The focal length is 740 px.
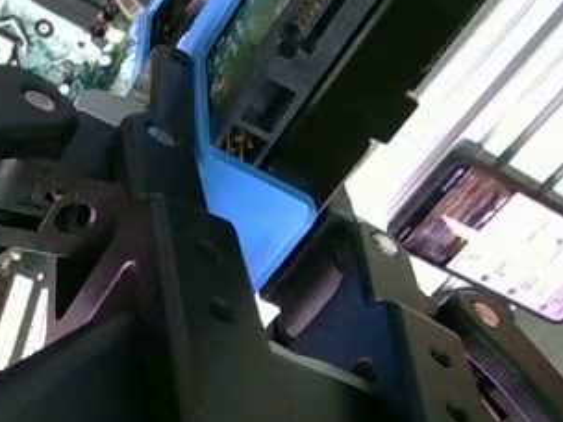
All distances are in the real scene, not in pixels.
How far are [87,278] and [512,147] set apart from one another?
429 millimetres

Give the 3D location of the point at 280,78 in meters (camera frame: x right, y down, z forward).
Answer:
(0.000, -0.023, 0.126)

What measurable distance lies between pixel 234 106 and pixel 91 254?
0.039 m

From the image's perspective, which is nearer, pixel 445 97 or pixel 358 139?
pixel 358 139

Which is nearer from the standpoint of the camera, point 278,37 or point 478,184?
point 278,37

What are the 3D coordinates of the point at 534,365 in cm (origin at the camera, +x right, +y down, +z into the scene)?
(3.8, 2.4, 12.0)

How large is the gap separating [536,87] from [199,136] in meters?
0.391

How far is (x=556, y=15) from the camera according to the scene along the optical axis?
0.447 meters

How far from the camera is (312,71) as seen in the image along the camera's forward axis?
0.124 metres

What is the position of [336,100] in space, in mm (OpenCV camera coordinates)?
(9, -19, 126)

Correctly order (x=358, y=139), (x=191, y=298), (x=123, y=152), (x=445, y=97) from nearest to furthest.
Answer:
(x=191, y=298)
(x=123, y=152)
(x=358, y=139)
(x=445, y=97)

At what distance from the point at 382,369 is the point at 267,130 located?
0.048 meters

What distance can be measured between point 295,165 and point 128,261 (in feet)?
0.153

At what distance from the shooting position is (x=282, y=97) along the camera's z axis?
0.129 meters

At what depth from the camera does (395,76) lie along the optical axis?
0.124 meters

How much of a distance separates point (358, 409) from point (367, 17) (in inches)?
2.40

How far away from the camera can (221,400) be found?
0.072 metres

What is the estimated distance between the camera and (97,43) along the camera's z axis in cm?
40.7

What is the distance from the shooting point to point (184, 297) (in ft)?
0.268

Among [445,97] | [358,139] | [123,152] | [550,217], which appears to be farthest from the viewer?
[550,217]

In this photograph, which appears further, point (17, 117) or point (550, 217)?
point (550, 217)

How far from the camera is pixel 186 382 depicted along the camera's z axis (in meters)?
0.071

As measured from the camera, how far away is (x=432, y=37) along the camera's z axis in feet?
0.394
